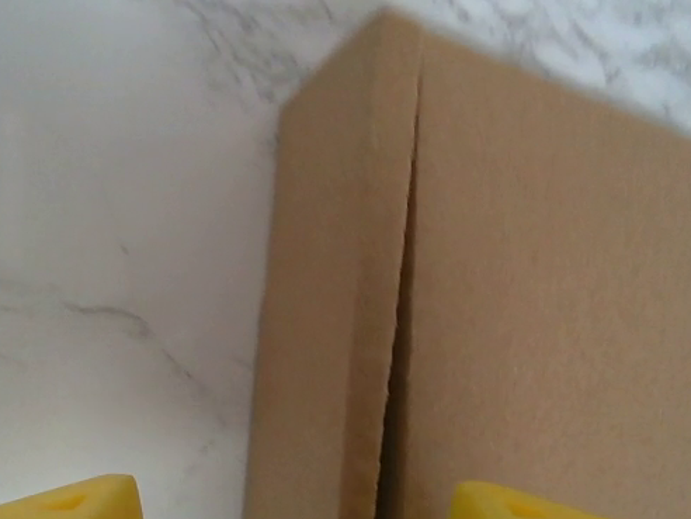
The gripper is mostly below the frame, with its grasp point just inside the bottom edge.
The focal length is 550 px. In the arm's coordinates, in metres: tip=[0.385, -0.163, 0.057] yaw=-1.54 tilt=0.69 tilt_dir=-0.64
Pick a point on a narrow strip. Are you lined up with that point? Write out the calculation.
Narrow strip: pixel (323, 393)
Where the gripper would land if lowered straight down: (213, 456)
Error right in the picture ≈ 0.010 m
Error up in the picture ≈ 0.019 m
Picture right, in the arm's axes = (cos(yaw), sin(yaw)) = (cos(-1.54), sin(-1.54)) = (0.031, -1.000)
Picture up, in the arm's axes = (-sin(yaw), cos(yaw)) = (1.000, 0.031)
Move = error right × picture right + error up × picture up = 0.010 × (0.031, -1.000) + 0.019 × (1.000, 0.031) = (0.019, -0.009) m
Goal = tip + move = (0.385, -0.163) + (0.019, -0.009) = (0.404, -0.172) m
Length of the move = √(0.019² + (-0.009)²) = 0.021 m
Lined up (within 0.02 m)? 0.021 ≥ 0.02, so no
